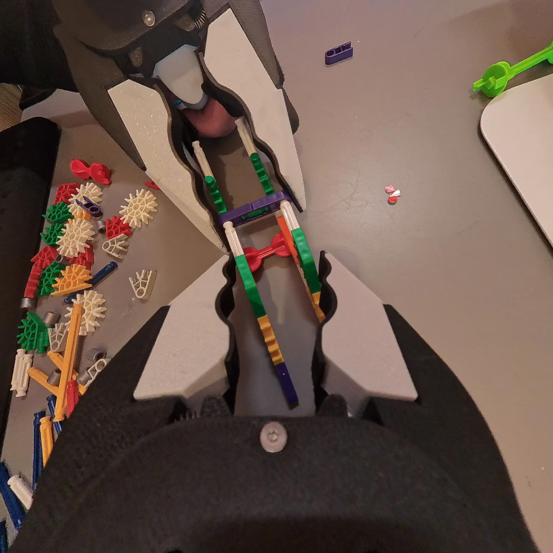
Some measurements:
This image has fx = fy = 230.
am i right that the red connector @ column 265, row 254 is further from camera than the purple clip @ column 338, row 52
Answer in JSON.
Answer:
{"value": false}
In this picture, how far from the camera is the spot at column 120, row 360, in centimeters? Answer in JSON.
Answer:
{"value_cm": 6.9}
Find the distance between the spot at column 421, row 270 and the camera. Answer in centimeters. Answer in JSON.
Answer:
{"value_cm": 14.6}
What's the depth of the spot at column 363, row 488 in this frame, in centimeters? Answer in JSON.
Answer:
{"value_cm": 4.3}
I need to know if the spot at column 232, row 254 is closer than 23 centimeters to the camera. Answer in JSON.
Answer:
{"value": true}
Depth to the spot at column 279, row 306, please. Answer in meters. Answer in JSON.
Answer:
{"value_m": 0.162}
